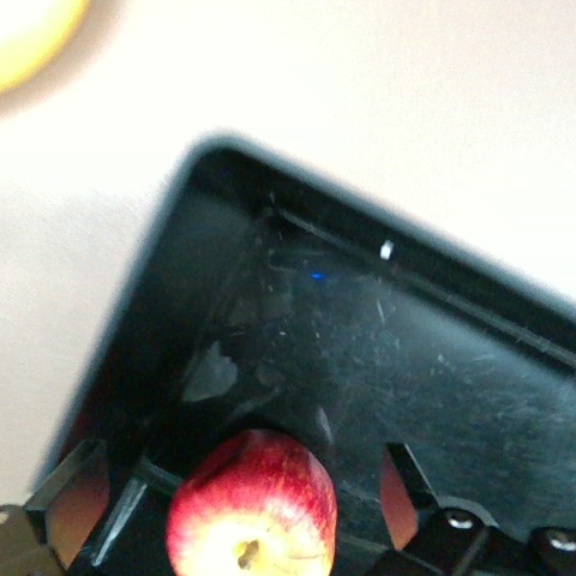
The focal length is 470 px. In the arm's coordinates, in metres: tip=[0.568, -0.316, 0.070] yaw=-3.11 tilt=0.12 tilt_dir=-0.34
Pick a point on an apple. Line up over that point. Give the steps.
Apple: pixel (252, 522)
Spot straight below the gripper: (261, 430)
Gap right in the picture ≈ 0.001 m
Gap up in the picture ≈ -0.024 m
Picture right, in the arm's axes = (cos(yaw), sin(yaw)) = (cos(-3.11), sin(-3.11)) = (-1.000, -0.032)
Picture up, in the arm's axes = (-sin(yaw), cos(yaw)) = (0.032, -1.000)
Move = gap right × picture right + gap up × picture up = 0.001 × (-1.000, -0.032) + (-0.024) × (0.032, -1.000) = (-0.002, 0.024) m
New position = tip + move = (0.568, -0.316) + (-0.002, 0.024) = (0.566, -0.292) m
Length of the move = √((-0.002)² + 0.024²) = 0.024 m
Lined up before the move (within 0.02 m)? 0.024 ≥ 0.02, so no
